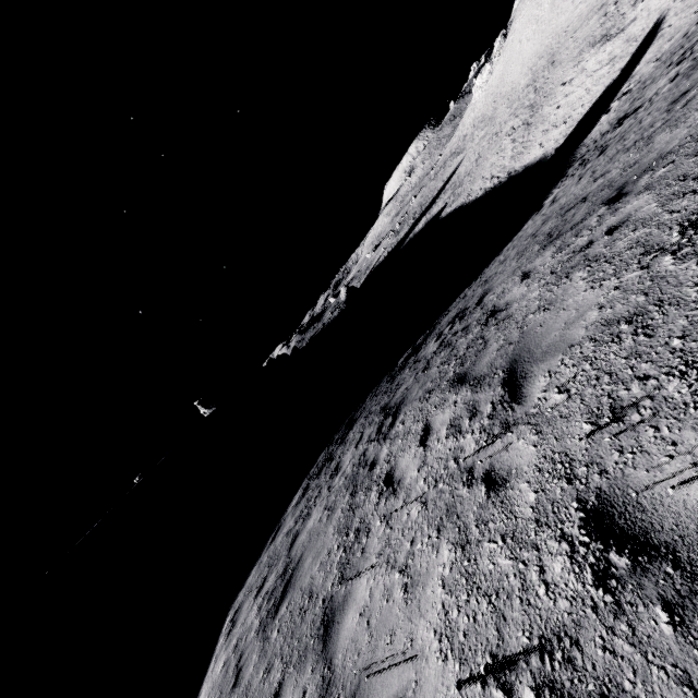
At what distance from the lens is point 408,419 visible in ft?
23.4

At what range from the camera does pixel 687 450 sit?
6.91 feet

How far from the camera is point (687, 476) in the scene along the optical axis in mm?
2025

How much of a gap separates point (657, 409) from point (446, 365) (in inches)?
202

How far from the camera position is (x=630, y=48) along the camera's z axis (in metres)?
23.8

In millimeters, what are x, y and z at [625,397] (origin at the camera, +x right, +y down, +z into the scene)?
(2158, 379, 2725)

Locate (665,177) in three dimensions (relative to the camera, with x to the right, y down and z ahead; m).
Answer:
(4.26, -2.31, 4.69)

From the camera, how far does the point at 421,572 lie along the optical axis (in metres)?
3.59

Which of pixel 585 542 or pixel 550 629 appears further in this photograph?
pixel 585 542

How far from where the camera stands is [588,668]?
6.11ft

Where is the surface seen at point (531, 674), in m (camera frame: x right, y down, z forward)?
(1.08, 1.93, 2.07)

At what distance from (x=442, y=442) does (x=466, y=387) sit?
102 cm

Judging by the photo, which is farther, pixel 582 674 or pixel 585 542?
pixel 585 542

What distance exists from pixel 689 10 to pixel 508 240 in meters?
14.3

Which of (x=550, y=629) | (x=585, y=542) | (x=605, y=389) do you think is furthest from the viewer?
(x=605, y=389)

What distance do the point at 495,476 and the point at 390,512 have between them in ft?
7.06

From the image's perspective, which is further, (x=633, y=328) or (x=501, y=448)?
(x=501, y=448)

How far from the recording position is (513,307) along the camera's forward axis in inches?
260

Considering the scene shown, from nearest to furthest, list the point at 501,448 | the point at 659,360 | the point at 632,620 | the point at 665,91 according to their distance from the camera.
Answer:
the point at 632,620
the point at 659,360
the point at 501,448
the point at 665,91

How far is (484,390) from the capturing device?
488 cm

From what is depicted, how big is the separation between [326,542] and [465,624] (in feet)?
14.3

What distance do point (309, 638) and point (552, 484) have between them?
411cm

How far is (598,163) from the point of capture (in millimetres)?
10867
